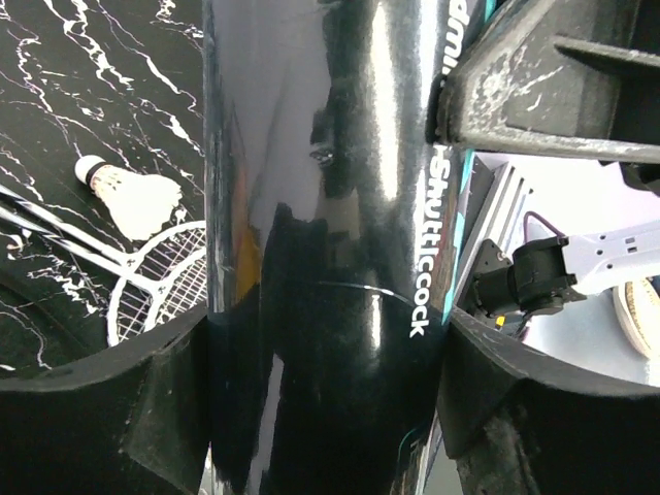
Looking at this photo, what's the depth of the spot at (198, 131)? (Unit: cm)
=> 44.0
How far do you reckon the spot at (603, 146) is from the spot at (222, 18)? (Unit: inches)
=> 3.9
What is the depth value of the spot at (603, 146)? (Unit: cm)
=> 10.4
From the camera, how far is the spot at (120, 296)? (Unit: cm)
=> 34.3
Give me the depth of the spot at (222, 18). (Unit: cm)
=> 8.4
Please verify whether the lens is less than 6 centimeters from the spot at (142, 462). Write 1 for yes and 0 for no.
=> 0
